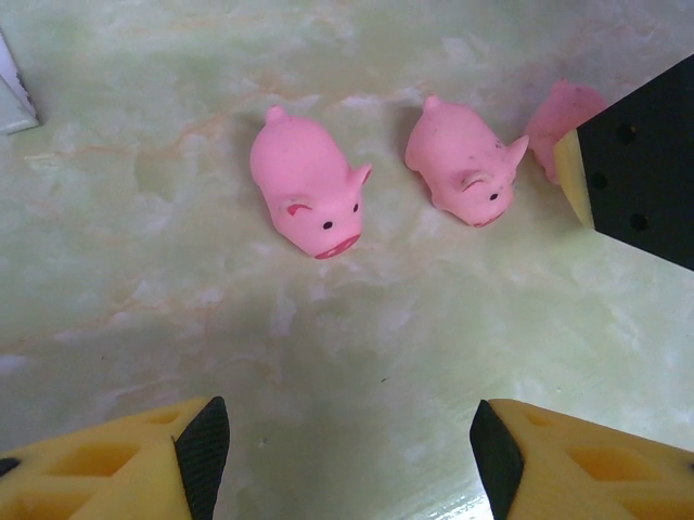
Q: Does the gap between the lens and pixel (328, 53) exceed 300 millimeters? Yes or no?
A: No.
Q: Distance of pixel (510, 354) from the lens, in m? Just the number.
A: 0.156
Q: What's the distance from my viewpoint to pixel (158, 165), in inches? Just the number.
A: 5.8
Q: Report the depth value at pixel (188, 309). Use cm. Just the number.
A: 13.6
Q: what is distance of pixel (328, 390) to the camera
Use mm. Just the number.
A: 138
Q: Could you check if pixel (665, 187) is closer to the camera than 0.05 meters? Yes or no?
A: No.
